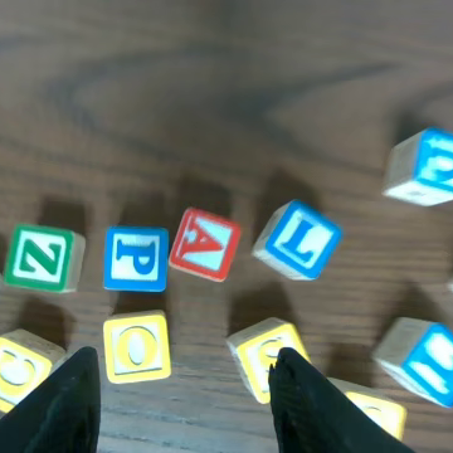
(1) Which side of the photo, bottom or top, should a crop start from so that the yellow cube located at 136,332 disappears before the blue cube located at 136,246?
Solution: bottom
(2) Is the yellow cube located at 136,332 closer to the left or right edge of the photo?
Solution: left
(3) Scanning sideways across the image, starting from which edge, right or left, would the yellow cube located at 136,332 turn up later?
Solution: right
